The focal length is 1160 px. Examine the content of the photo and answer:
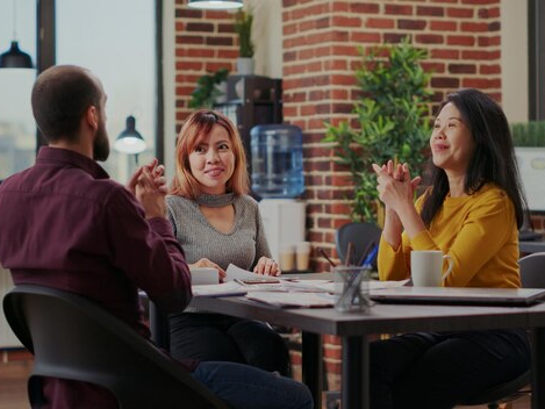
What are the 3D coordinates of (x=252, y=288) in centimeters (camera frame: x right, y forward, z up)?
(-5, 295, -21)

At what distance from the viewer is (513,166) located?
3.38 metres

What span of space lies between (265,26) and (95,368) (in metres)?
4.74

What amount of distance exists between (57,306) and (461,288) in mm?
1013

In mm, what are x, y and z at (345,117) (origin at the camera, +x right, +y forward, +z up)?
(391, 6209, 462)

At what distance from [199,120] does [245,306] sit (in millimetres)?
1279

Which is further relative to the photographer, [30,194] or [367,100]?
[367,100]

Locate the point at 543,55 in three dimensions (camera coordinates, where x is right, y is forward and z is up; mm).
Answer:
(1519, 6508, 838)

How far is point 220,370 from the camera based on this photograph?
270 centimetres

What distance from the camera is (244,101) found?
6.59 m

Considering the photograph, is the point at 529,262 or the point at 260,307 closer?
the point at 260,307

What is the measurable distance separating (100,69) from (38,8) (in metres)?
0.52

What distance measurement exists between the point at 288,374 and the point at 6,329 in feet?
11.6

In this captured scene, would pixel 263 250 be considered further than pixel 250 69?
No

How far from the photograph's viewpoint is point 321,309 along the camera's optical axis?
2.53 metres

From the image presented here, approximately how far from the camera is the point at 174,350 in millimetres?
3504

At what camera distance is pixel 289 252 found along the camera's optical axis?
6.32 metres

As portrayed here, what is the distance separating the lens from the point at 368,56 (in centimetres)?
622

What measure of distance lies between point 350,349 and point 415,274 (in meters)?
0.57

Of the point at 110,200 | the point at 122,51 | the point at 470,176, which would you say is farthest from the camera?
the point at 122,51

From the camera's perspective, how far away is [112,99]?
728 cm

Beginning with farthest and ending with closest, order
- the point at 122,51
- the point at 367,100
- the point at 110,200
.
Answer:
the point at 122,51, the point at 367,100, the point at 110,200

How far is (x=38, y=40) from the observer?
7.07 m
